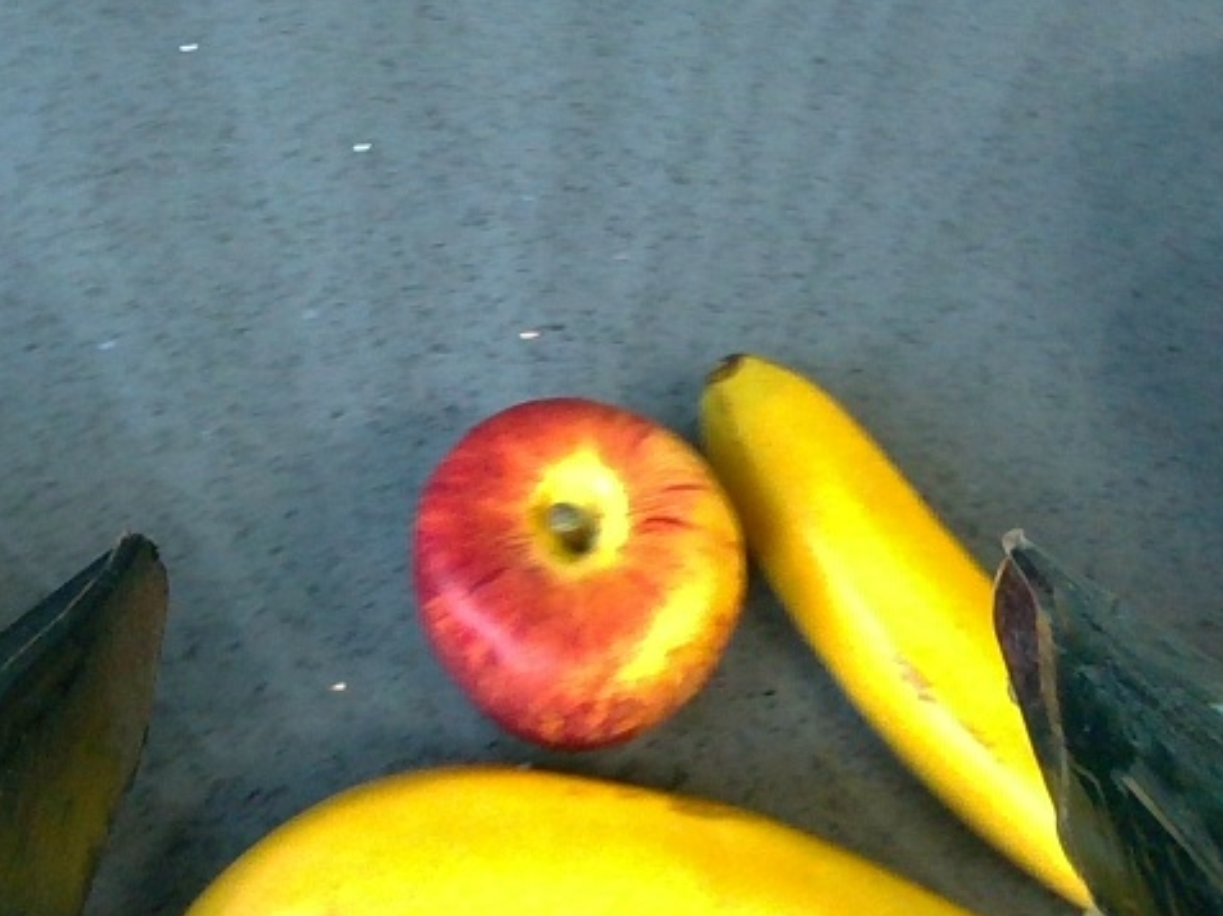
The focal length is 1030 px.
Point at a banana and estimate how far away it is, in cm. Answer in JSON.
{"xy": [875, 581], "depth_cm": 22.0}
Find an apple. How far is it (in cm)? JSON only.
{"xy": [578, 560], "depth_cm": 20.1}
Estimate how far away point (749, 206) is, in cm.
32.6
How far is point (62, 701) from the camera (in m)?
0.080
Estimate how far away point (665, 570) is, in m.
0.197
